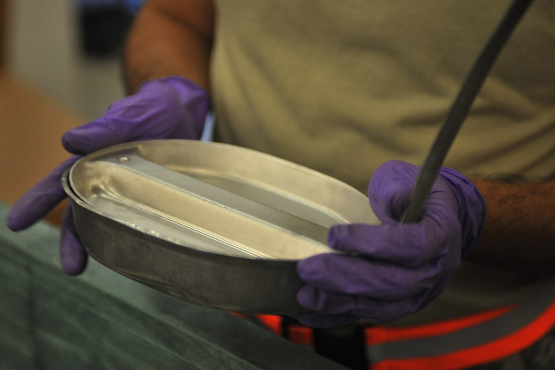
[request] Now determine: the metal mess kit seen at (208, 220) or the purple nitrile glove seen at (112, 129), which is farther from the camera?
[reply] Farther: the purple nitrile glove
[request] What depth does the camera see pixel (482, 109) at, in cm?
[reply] 46 centimetres.
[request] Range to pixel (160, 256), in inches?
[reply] Looks like 12 inches.
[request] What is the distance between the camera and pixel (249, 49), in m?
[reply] Its depth is about 0.55 metres.
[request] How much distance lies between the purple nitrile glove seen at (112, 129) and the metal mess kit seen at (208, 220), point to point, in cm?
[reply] Around 12 centimetres, point to point.
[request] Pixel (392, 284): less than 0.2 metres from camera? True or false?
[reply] False
